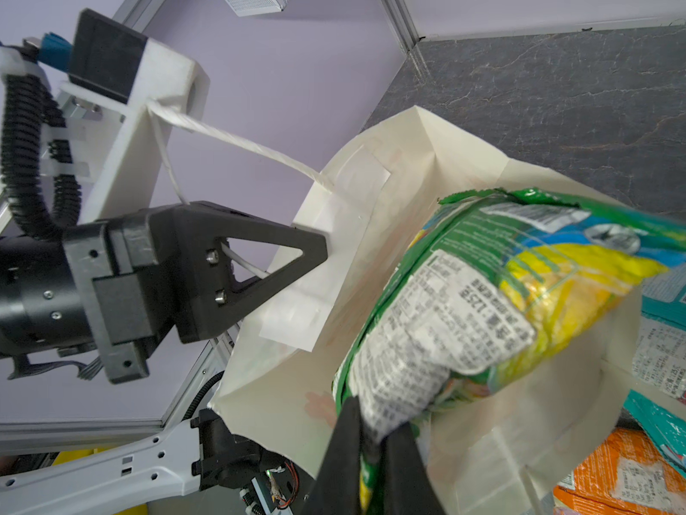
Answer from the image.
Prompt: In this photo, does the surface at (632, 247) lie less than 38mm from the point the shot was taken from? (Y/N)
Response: N

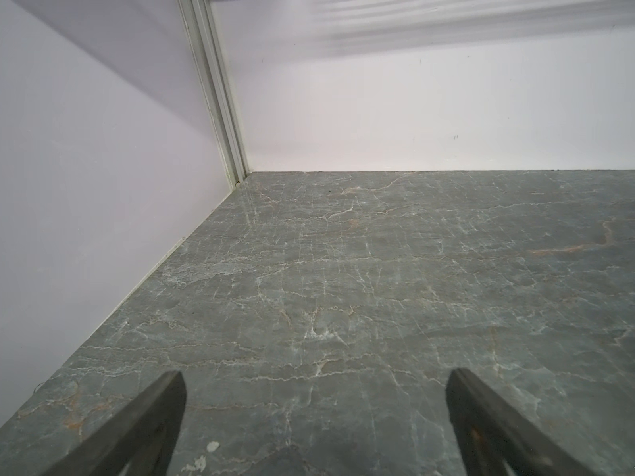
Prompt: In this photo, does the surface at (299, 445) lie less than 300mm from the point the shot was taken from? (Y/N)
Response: Y

